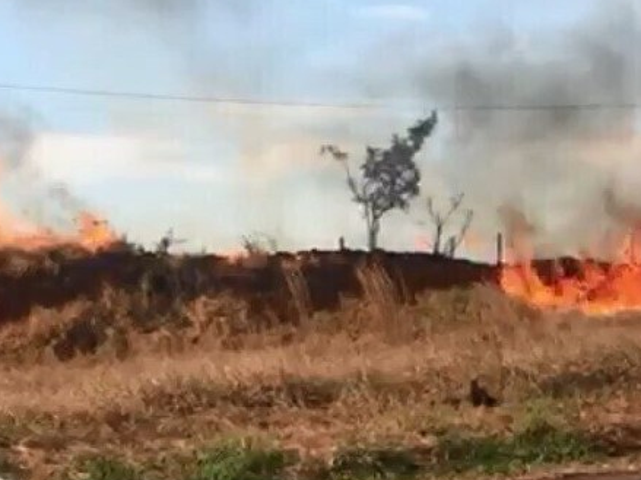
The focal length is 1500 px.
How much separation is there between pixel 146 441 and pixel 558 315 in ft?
57.9

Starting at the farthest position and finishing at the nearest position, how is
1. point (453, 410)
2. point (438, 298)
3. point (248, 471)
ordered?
point (438, 298), point (453, 410), point (248, 471)

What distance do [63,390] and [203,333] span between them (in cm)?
1085

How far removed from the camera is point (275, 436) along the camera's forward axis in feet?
39.9

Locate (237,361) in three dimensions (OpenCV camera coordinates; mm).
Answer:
(-904, 1319, 16314)

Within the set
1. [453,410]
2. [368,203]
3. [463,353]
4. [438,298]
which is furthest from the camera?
[368,203]

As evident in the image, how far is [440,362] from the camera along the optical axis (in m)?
15.5

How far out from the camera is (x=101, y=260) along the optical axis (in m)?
29.4

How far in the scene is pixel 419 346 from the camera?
19514 millimetres

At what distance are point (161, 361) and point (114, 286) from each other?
367 inches

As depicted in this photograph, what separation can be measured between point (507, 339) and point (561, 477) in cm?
1090

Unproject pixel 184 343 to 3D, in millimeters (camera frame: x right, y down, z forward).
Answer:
(-2256, 1726, 24961)

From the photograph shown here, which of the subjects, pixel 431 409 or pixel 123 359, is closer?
pixel 431 409

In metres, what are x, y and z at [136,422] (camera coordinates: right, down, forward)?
(-1.57, 1.56, 12.85)

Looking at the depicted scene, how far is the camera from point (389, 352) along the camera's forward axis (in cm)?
1856

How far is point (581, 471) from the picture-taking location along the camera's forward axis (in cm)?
1052

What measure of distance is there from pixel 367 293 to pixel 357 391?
573 inches

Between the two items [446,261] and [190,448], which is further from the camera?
[446,261]

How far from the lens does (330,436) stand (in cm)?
1198

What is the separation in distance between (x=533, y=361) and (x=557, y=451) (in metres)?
3.97

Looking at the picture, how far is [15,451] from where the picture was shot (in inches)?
448

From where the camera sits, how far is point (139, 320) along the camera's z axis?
27365mm

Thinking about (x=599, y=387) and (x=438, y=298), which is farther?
(x=438, y=298)
